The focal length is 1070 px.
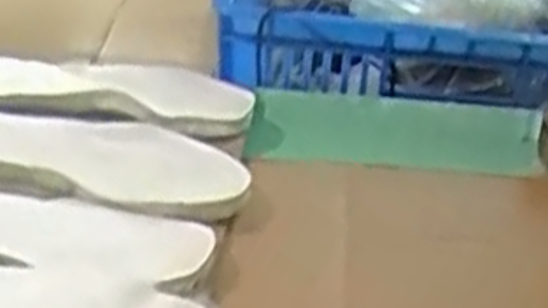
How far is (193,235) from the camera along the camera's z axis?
2.509 ft

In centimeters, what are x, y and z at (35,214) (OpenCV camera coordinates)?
(-17.1, 4.3, 80.1)

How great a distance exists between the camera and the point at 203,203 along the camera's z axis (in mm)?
802

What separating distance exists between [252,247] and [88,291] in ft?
0.48

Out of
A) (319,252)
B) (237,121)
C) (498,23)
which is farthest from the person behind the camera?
(498,23)

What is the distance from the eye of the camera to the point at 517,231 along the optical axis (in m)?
0.83

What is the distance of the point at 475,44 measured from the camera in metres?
0.99

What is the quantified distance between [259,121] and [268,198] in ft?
0.43

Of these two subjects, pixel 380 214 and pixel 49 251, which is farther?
pixel 380 214

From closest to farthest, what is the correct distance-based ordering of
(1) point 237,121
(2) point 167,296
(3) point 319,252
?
(2) point 167,296, (3) point 319,252, (1) point 237,121

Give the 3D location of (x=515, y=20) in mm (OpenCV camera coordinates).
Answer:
(233, -130, 1016)

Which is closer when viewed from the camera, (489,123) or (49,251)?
(49,251)

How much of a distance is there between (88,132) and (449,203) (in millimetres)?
294

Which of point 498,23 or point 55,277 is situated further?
point 498,23

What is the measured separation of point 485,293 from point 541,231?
96mm

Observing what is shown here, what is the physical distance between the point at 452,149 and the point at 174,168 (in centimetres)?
28.7

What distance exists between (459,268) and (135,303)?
24.3 cm

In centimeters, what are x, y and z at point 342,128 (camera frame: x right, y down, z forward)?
(6.4, -2.4, 100.0)

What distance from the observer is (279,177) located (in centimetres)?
86.4

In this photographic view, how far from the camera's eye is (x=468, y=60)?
39.10 inches

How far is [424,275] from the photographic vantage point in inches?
31.03

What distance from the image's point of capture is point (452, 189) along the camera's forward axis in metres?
0.89

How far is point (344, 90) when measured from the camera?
3.421 feet
